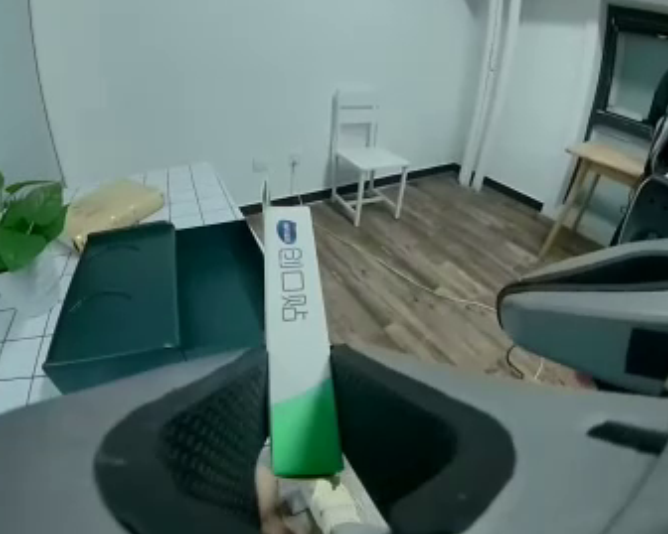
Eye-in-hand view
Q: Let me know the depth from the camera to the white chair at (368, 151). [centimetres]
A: 221.1 centimetres.
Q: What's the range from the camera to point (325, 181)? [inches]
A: 92.9 inches.
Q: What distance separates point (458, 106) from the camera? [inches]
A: 107.4 inches.
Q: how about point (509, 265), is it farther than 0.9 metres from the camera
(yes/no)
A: Yes.
